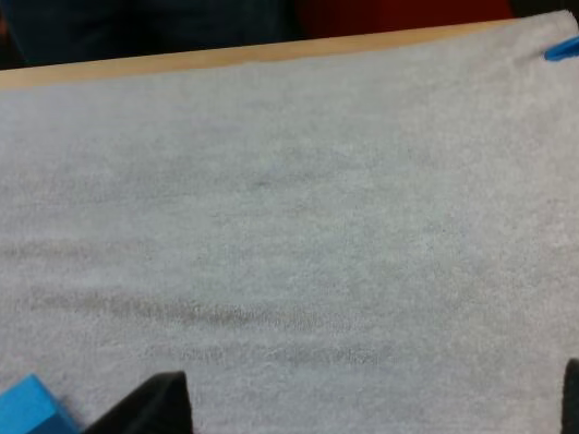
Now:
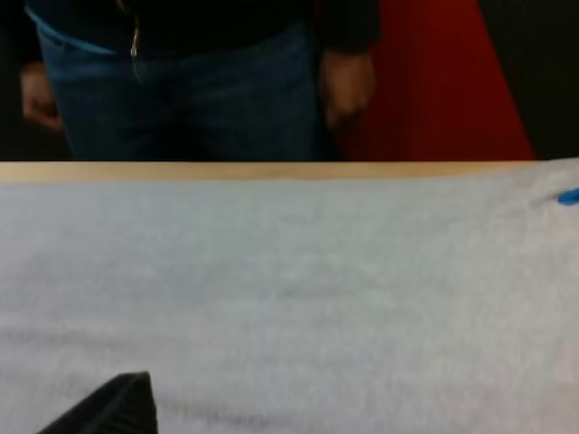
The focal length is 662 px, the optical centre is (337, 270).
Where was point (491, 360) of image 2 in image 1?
[480, 231]
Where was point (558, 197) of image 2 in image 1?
[545, 53]
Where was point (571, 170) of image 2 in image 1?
[557, 23]
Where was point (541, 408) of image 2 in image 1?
[535, 275]
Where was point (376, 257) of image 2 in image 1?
[351, 136]
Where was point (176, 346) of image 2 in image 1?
[143, 248]
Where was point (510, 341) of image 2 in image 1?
[500, 210]
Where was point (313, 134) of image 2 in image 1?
[275, 11]
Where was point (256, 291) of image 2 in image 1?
[225, 184]
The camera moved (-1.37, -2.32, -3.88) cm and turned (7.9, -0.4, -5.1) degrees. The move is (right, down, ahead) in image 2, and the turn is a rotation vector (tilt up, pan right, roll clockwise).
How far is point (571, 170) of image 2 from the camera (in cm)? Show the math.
Match in image 1: (557, 23)
Lens distortion: small
With the camera's turn undone = (557, 23) rotated by (-7.9, 0.4, 5.1) degrees = (570, 142)
Parallax in y = 142 - 170 = -28 px
Pixels from centre = 142 - 270 = -128 px
Depth = (focal length · move down - pixels from centre · move ahead) / parallax = (662 · (-2.32) - (-128) · (-3.88)) / (-28) = (-1535.84 - 496.64) / (-28) = -2032.48 / (-28) = 72.6 cm
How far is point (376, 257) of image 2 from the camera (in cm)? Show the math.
Match in image 1: (351, 136)
Lens distortion: small
With the camera's turn undone = (351, 136) rotated by (-7.9, 0.4, 5.1) degrees = (363, 231)
Parallax in y = 231 - 257 = -26 px
Pixels from centre = 231 - 270 = -39 px
Depth = (focal length · move down - pixels from centre · move ahead) / parallax = (662 · (-2.32) - (-39) · (-3.88)) / (-26) = (-1535.84 - 151.32) / (-26) = -1687.16 / (-26) = 64.9 cm
